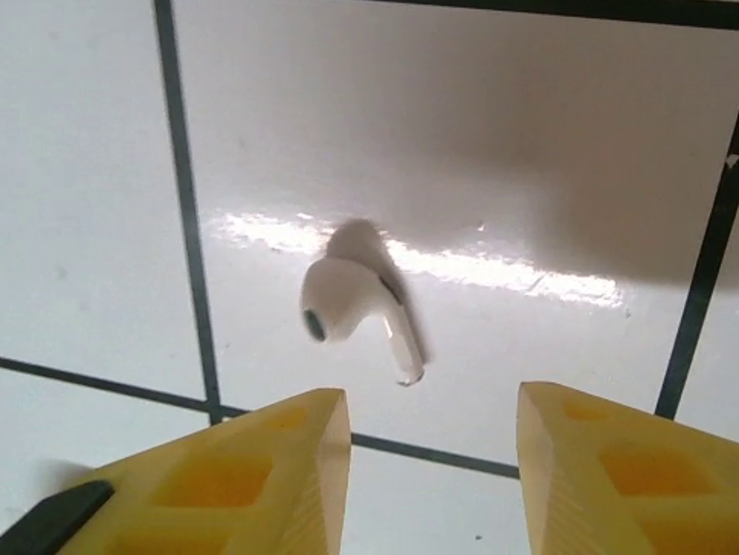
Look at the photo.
- Right or left: which way to slide the gripper toward the earbud?
Options: left | right
- left
- Robot, how far up or down in your own frame do you need to shift to line up with the earbud?
- 0.4 cm up
- How far is the earbud beyond where the jaws currently end, along the gripper axis?
- 2.8 cm
